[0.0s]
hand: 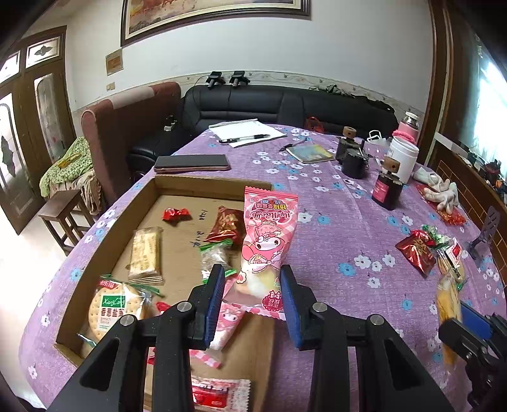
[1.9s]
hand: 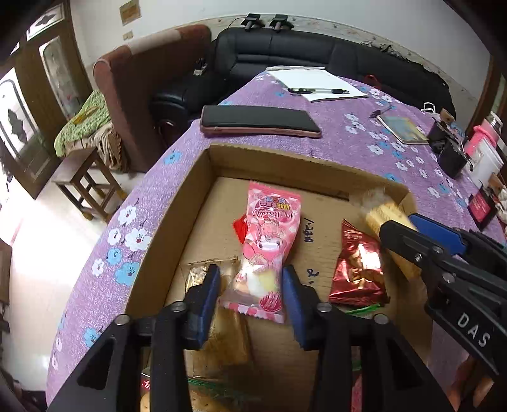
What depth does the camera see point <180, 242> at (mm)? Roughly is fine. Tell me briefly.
Roughly 149 mm from the viewpoint.

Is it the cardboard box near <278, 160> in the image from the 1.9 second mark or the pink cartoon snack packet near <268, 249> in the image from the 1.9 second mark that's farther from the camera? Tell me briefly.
Probably the cardboard box.

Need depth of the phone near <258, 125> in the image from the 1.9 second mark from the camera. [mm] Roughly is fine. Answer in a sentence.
It's roughly 223 mm from the lens.

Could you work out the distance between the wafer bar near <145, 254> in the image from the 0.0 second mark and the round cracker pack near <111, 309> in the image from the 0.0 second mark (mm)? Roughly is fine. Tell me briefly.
Just about 84 mm.

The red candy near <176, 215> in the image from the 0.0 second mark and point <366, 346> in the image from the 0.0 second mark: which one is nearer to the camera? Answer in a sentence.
Point <366, 346> in the image from the 0.0 second mark is nearer the lens.

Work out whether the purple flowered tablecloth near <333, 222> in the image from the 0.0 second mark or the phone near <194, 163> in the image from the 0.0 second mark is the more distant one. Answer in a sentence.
The phone is more distant.

